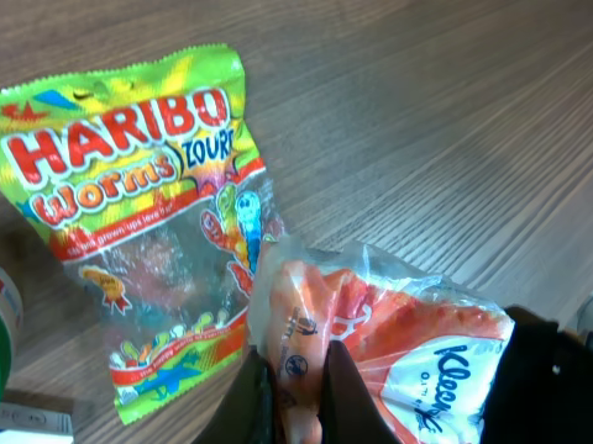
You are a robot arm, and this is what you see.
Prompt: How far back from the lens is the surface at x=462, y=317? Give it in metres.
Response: 0.101

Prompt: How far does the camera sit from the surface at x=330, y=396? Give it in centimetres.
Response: 6.9

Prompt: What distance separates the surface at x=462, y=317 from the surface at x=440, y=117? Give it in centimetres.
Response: 27.8

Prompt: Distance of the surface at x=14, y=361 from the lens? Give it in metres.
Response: 0.200

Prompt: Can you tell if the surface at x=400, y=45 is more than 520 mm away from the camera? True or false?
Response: False.

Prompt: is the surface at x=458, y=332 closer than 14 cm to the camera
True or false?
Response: True.

